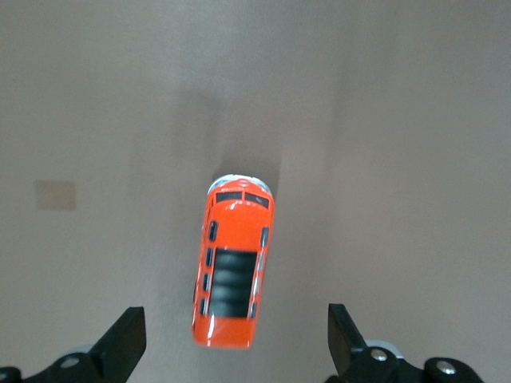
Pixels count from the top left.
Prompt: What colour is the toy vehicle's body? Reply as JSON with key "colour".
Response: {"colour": "orange"}

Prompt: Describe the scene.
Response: A toy vehicle lies on a plain greyish surface, seen from above. Two dark gripper fingers reach in from the bottom corners, and a small tan square patch is visible on the left.

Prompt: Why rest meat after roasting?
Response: Resting lets the juices settle back through the meat, so less is lost when it is cut.

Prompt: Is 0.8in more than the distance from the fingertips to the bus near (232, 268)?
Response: no

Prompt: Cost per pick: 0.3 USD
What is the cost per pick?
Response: The cost per pick is 0.3 USD.

